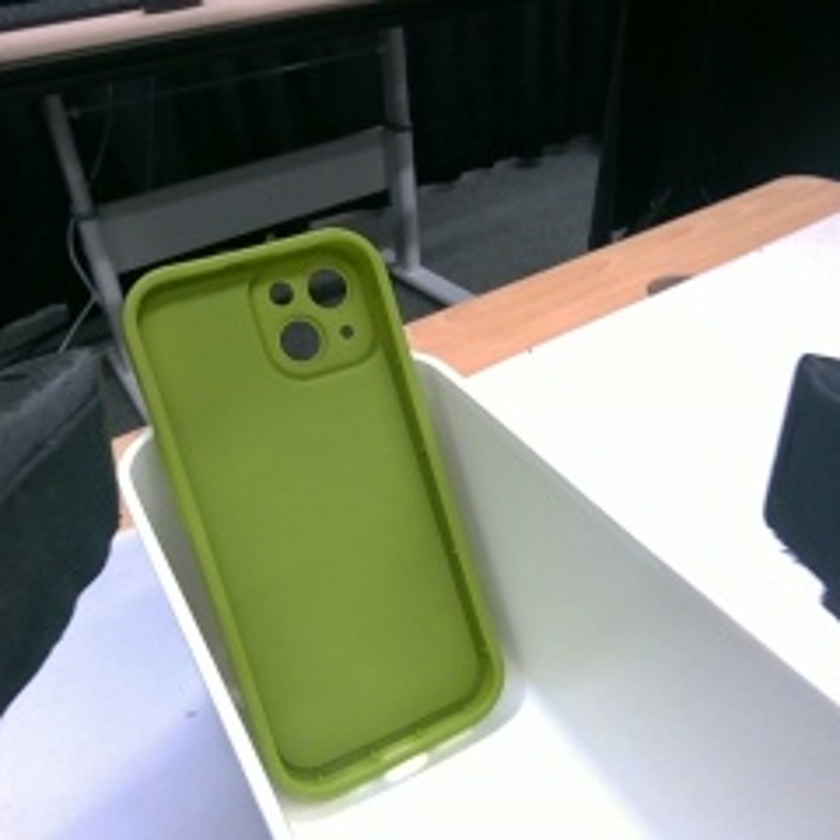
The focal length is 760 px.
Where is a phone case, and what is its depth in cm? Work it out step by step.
Pixel: (267, 348)
Opposite edges: (239, 252), (394, 765)
Span in the image = sqrt((394 - 239)^2 + (765 - 252)^2) = 536 px
True span ≈ 15.3 cm
Distance = focal length * true span / span in the image = 760 * 15.3 / 536 = 21.7 cm
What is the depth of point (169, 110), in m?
1.74
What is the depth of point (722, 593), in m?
0.27
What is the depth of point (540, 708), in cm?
23.0
